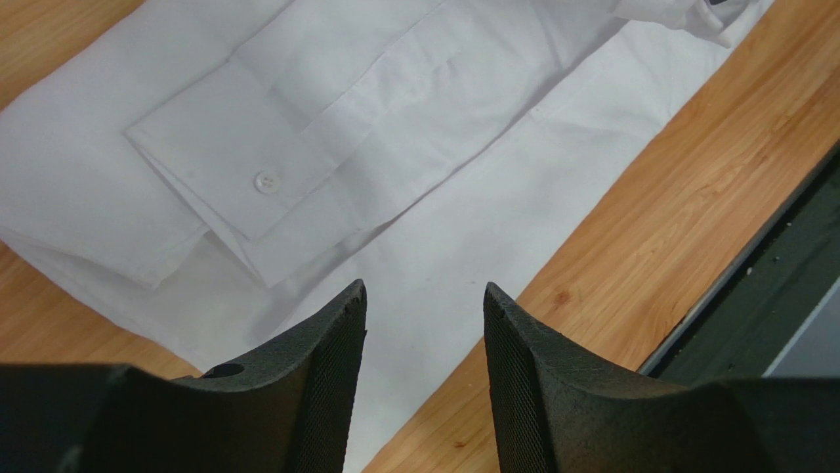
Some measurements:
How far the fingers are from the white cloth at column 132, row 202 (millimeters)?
Approx. 158 mm
